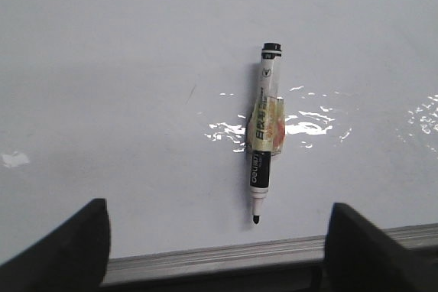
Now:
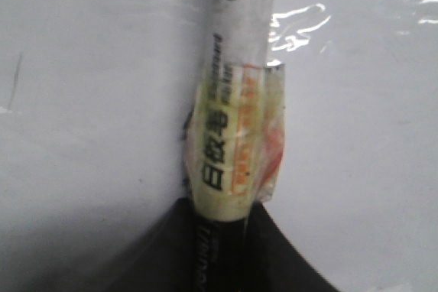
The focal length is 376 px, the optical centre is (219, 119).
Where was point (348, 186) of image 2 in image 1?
[308, 160]
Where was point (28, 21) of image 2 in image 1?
[201, 74]
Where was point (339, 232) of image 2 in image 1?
[302, 180]
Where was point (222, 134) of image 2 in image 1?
[263, 119]
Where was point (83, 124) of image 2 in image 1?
[210, 113]
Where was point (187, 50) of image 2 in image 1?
[253, 93]
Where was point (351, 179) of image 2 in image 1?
[310, 157]
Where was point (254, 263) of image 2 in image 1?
on the gripper
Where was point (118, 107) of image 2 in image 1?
[224, 109]
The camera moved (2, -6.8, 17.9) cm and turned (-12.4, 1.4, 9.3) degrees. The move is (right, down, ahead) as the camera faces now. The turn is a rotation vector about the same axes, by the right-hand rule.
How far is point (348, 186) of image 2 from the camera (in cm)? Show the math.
Match in image 1: (308, 160)
Lens distortion: small
With the camera's turn undone = (308, 160) rotated by (12.4, -1.4, -9.3) degrees = (298, 64)
Shift in y = 64 - 186 = -122 px
Pixels from centre = 64 - 119 = -55 px
Depth = (focal length × move down - pixels from centre × move ahead) / shift = (376 × (-6.8) - (-55) × 17.9) / (-122) = (-2556.8 - (-984.5)) / (-122) = -1572.3 / (-122) = 12.9 cm
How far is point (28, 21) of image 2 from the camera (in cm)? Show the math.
Match in image 1: (201, 74)
Lens distortion: small
With the camera's turn undone = (201, 74) rotated by (12.4, -1.4, -9.3) degrees = (176, -7)
Shift in x = 176 - 28 = 148 px
Pixels from centre = 176 - 219 = -43 px
Depth = (focal length × move right - pixels from centre × move ahead) / shift = (376 × 2 - (-43) × 17.9) / 148 = (752 - (-769.7)) / 148 = 1521.7 / 148 = 10.3 cm
